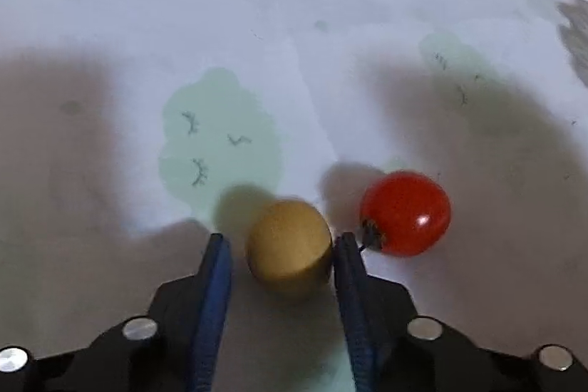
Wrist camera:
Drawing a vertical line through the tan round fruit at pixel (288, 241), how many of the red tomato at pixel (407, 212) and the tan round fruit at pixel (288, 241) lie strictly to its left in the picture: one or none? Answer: none
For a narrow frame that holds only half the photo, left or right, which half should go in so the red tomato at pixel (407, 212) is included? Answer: right
